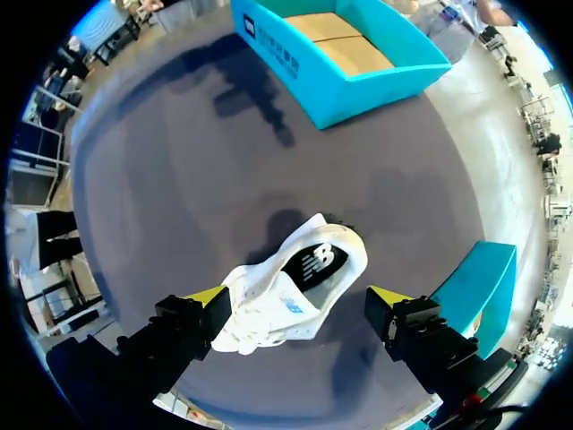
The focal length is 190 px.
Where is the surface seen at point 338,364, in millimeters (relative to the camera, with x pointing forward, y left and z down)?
(308, -84, 305)

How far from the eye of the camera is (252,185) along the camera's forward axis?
11.14 inches

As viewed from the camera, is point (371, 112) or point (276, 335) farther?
point (371, 112)

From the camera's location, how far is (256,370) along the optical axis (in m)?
0.29

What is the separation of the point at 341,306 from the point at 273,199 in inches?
8.60

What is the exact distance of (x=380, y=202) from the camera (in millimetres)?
305

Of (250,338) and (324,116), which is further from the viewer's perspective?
(324,116)

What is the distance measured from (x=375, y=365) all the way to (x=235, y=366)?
318 millimetres

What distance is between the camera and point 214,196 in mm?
277

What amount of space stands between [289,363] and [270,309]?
21.7 cm

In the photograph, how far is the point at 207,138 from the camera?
0.27 metres

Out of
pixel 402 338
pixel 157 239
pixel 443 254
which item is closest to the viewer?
pixel 402 338

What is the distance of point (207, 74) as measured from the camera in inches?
10.45

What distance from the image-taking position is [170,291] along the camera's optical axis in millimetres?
271

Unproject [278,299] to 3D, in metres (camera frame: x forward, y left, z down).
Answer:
(0.186, 0.021, 0.084)

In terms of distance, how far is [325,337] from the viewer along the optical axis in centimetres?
30.3

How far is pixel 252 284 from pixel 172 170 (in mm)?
240

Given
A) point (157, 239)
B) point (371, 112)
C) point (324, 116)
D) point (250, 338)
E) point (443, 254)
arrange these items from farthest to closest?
point (443, 254)
point (371, 112)
point (157, 239)
point (324, 116)
point (250, 338)

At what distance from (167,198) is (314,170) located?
256 millimetres

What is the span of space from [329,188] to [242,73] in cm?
28.4

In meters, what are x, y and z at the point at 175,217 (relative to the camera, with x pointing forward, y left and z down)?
(0.271, 0.209, -0.005)

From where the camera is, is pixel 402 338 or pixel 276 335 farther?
pixel 276 335

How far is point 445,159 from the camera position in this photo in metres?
0.32
